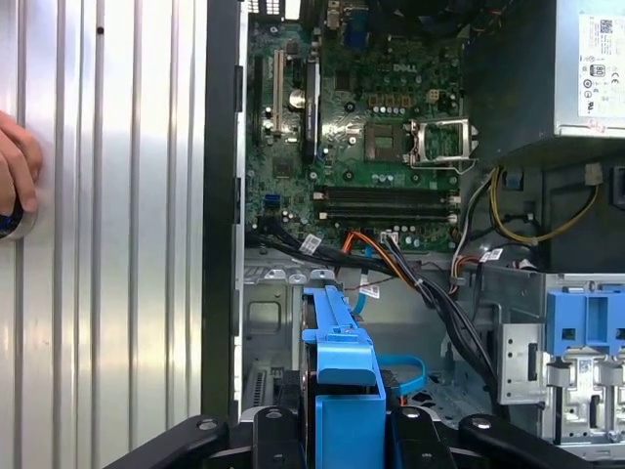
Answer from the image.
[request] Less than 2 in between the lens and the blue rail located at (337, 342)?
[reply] no
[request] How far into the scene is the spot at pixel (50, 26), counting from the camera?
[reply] 16.4 in
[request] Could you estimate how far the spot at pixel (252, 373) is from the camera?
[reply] 16.2 in
